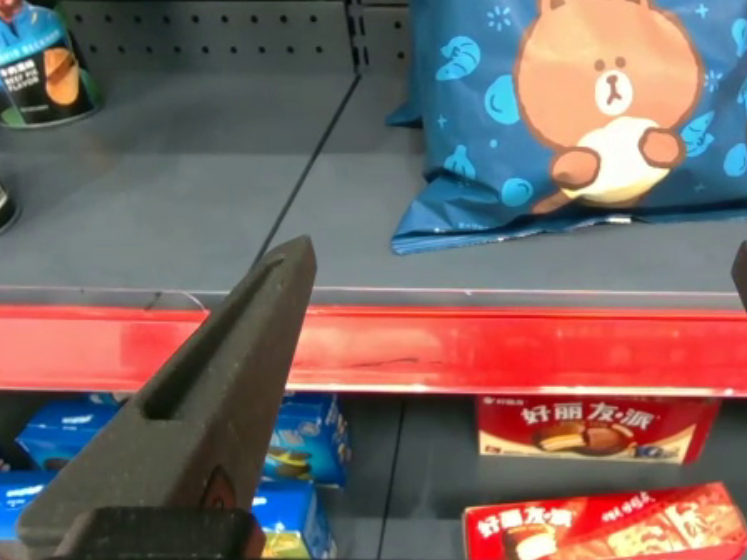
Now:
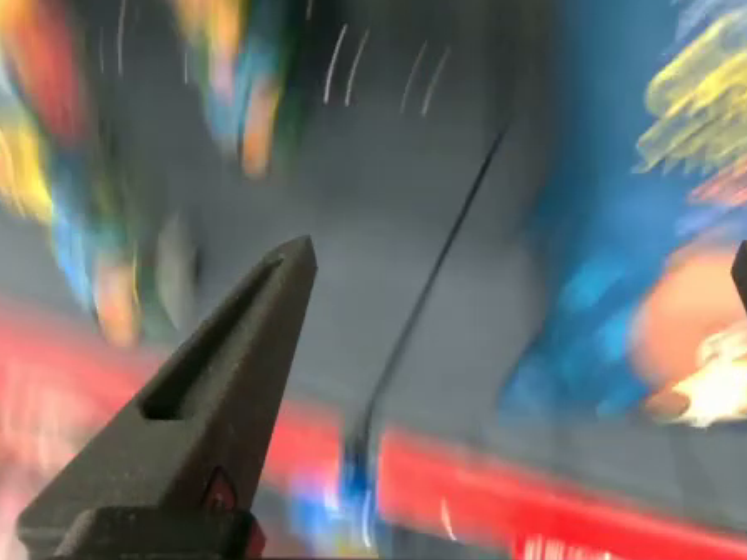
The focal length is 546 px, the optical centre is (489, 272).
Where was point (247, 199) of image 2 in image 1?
[76, 169]
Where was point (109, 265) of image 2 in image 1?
out of view
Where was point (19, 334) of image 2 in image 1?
out of view
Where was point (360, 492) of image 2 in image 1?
hidden
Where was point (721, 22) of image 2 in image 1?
out of view
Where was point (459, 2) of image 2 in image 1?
out of view
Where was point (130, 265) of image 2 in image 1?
out of view
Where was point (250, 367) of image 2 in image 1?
on the gripper
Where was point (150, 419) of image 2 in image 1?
on the gripper
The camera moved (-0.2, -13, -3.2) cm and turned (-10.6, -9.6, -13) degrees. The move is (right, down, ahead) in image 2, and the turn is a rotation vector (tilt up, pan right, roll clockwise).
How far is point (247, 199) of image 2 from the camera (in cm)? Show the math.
Match in image 1: (76, 169)
Lens distortion: small
With the camera's turn undone = (76, 169) rotated by (10.6, 9.6, 13) degrees = (225, -3)
Shift in y = -3 − 199 = -202 px
Pixels from centre = -3 − 272 = -275 px
Depth = (focal length × move down − pixels from centre × move ahead) ÷ shift = (546 × (-13) − (-275) × (-3.2)) ÷ (-202) = (-7098 − 880) ÷ (-202) = -7978 ÷ (-202) = 39.5 cm
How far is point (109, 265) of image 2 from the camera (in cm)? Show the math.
Match in image 1: out of view, so can't triangulate
Estimated depth ≈ 33.5 cm
